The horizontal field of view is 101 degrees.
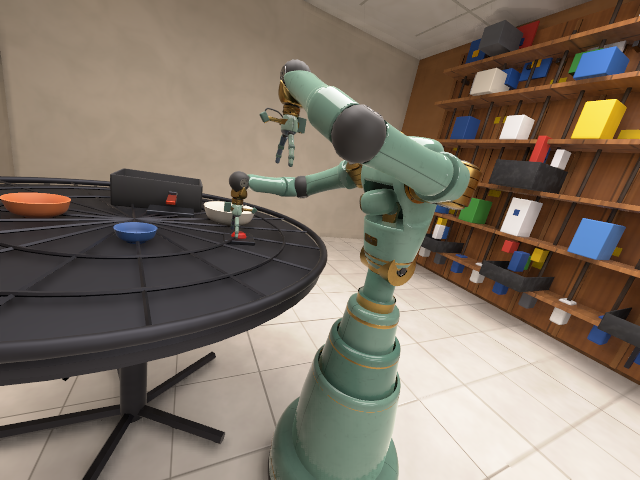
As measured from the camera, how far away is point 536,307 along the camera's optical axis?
8.447 feet

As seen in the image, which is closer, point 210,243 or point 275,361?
point 210,243

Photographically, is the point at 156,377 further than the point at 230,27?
No

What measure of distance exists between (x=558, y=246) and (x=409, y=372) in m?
1.865

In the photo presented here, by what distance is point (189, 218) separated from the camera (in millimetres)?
998

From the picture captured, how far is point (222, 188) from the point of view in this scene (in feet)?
11.601

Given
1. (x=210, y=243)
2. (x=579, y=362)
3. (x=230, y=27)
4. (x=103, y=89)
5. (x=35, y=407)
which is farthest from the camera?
(x=230, y=27)

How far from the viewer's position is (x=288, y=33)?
10.748 ft

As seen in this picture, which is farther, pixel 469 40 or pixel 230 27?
pixel 469 40

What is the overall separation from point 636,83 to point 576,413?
237.2 centimetres

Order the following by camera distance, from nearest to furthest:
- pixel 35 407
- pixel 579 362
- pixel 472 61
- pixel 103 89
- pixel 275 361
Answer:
1. pixel 35 407
2. pixel 275 361
3. pixel 579 362
4. pixel 103 89
5. pixel 472 61

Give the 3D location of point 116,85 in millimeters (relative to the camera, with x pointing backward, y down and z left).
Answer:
(-2769, -1624, 2139)

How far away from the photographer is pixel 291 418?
1.014 meters

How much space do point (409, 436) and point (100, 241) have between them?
1.454 metres

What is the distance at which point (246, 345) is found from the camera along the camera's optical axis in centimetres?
160.4

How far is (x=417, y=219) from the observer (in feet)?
2.210

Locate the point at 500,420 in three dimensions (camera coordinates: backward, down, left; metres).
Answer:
(-1.432, 0.981, -0.981)

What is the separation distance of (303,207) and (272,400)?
3127 mm

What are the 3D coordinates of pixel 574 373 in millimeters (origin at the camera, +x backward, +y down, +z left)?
(-2002, 1014, -1934)

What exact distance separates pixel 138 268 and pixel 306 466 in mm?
805

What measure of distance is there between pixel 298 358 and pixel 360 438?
2.804 feet

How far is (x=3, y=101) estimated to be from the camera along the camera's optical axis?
2.446 meters

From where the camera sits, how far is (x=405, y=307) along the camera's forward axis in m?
2.513
